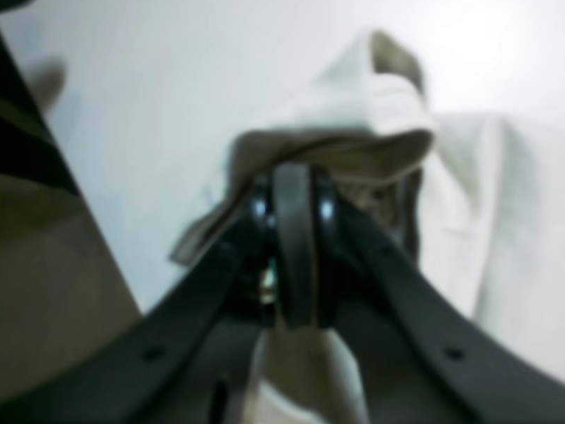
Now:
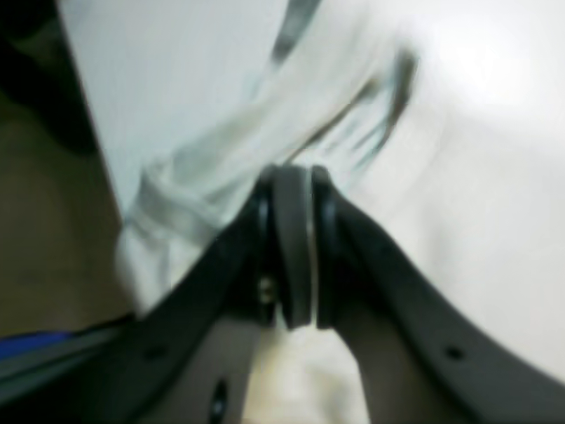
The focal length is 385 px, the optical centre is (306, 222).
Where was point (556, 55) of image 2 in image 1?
[498, 14]
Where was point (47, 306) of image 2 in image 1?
hidden
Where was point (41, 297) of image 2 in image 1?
hidden
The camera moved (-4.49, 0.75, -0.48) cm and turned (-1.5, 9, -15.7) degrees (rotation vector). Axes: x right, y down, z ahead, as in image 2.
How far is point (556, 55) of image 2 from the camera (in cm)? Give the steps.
Match in image 1: (498, 14)
Lens distortion: small
With the camera's turn undone = (498, 14) rotated by (1.5, -9, 15.7) degrees = (476, 65)
Shift in x = 476 - 556 = -80 px
Pixels from centre = 476 - 306 = 170 px
Depth = (focal length * move right - pixels from centre * move ahead) / shift = (385 * (-4.49) - 170 * (-0.48)) / (-80) = (-1728.65 - (-81.6)) / (-80) = -1647.05 / (-80) = 20.6 cm
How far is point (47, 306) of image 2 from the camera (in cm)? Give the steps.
Match in image 1: hidden, so can't triangulate
Estimated depth ≈ 97.5 cm
